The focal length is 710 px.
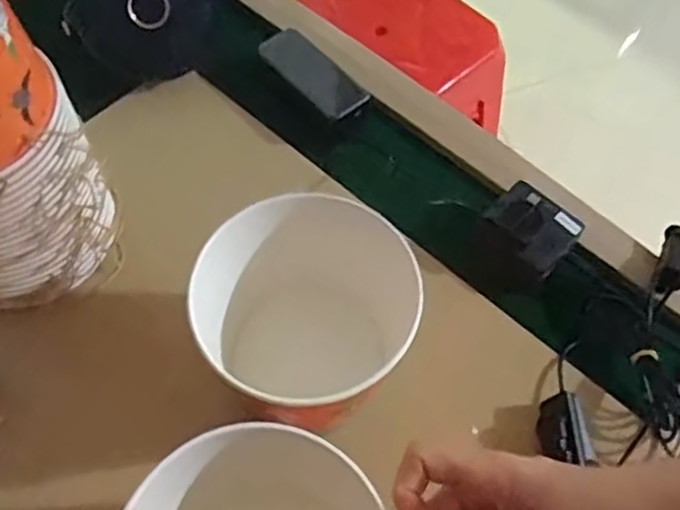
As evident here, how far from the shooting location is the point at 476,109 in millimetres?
1131

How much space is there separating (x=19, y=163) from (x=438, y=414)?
387 millimetres

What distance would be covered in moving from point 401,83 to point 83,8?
1.129 feet

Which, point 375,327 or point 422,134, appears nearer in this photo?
point 375,327

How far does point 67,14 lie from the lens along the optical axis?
729 mm

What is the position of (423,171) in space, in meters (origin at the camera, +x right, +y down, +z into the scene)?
(0.086, -0.086, 0.724)

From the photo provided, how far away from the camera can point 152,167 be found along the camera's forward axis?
70.2cm

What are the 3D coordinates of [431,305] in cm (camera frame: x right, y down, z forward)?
(8.4, 4.6, 64.8)

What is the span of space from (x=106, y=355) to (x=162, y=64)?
1.084 feet

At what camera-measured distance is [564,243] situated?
0.640 m

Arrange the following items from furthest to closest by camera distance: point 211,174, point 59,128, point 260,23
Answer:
point 260,23 → point 211,174 → point 59,128

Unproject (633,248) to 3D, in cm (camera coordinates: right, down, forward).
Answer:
(28.1, -0.6, 67.7)

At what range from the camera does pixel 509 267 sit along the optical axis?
2.117ft

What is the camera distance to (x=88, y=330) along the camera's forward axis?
0.633m

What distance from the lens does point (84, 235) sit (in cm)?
60.7

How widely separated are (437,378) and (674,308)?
0.232m

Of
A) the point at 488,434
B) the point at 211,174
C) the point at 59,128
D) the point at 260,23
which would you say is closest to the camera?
the point at 59,128

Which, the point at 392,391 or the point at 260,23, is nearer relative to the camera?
the point at 392,391

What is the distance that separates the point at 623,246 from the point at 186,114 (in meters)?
0.461

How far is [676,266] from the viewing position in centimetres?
63.5

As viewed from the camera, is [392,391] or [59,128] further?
[392,391]

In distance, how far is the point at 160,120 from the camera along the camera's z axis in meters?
0.730

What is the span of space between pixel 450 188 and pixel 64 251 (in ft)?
1.182
